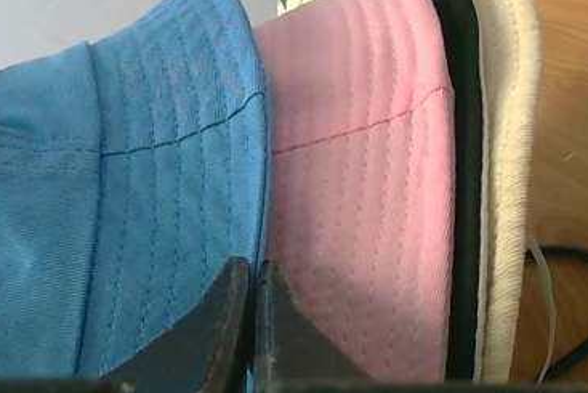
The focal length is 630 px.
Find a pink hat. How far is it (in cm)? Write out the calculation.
Pixel: (356, 63)
Edge pixels: (275, 173), (452, 164)
Size in pixels = √((452 - 275)² + (173 - 164)²) = 177 px
Physical size ≈ 4.4 cm
Depth = focal length × physical size / size in pixels = 630 × 4.4 / 177 = 15.7 cm
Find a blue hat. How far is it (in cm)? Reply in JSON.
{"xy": [21, 220], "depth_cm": 15.7}
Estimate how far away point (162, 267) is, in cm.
15.5
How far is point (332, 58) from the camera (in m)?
0.167
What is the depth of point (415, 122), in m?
0.153
